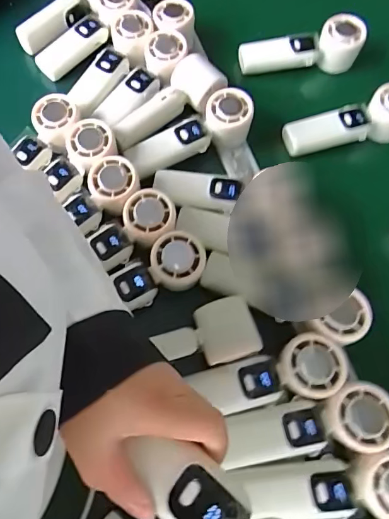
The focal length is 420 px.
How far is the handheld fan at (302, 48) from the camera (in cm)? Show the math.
Edges: (241, 73), (367, 34)
Physical size ≈ 18.7 cm
Size in the image = √((367 − 241)² + (73 − 34)²) = 132 px
Depth = focal length × physical size ÷ size in the image = 420 × 18.7 ÷ 132 = 59.5 cm
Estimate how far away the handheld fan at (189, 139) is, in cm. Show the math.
Edges: (138, 176), (253, 102)
Physical size ≈ 17.2 cm
Size in the image = √((253 − 138)² + (176 − 102)²) = 137 px
Depth = focal length × physical size ÷ size in the image = 420 × 17.2 ÷ 137 = 52.7 cm
